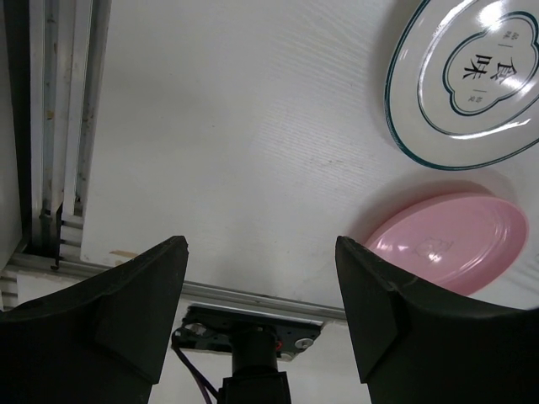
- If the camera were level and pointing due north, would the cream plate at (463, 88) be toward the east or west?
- east
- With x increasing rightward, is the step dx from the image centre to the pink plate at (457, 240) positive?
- yes
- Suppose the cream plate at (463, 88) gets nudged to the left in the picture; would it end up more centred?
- yes
